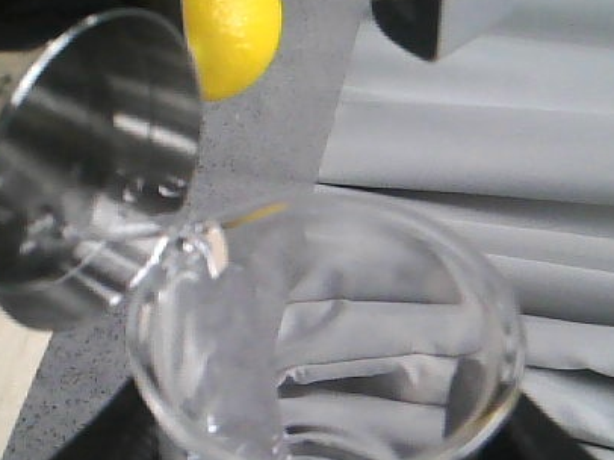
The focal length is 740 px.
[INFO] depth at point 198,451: 0.066 m
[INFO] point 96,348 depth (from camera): 0.380 m
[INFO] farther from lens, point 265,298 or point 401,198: Point 401,198
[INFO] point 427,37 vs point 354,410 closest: Point 354,410
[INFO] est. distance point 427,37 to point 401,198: 0.552 m
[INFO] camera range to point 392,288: 0.111 m
